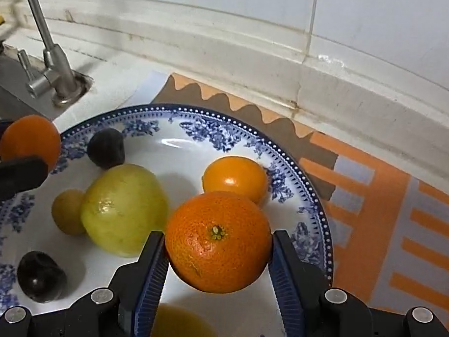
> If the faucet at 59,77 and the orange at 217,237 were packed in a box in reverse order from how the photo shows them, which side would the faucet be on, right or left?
right
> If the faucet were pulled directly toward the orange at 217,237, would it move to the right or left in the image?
right
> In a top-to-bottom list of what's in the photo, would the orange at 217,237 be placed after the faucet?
yes
